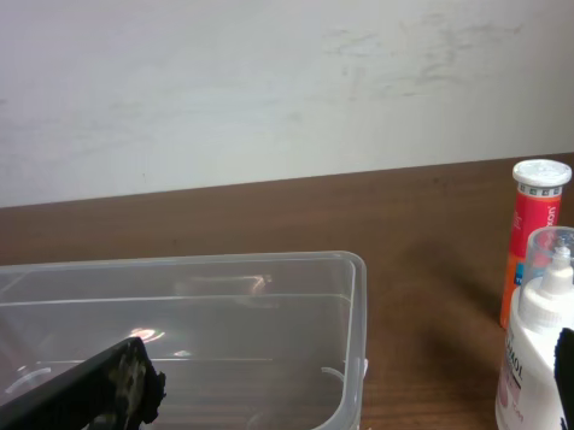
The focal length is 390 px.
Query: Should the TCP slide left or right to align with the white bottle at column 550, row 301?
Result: right
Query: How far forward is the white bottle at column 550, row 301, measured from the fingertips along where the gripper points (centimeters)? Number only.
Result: 7.9
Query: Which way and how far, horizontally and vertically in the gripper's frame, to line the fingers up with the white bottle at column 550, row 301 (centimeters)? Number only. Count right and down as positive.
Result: 10.1, 4.2
